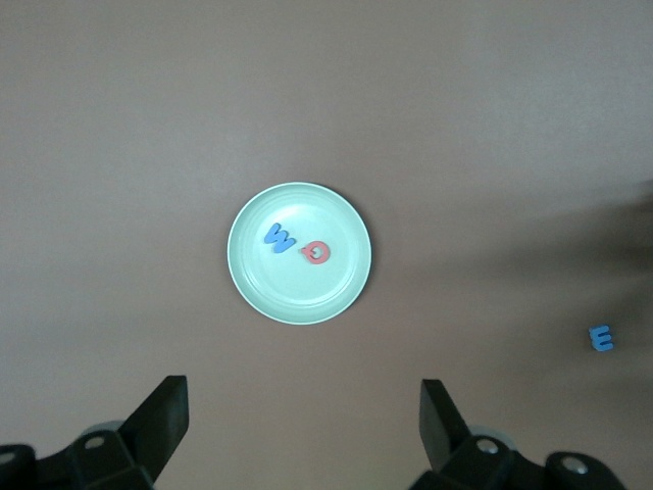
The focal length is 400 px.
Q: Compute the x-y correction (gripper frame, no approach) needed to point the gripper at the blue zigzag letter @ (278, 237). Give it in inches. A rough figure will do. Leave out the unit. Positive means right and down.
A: (-3, -2)
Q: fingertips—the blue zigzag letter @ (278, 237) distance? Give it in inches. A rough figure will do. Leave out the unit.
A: 16
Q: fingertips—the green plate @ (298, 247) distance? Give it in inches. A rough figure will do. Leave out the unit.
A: 16
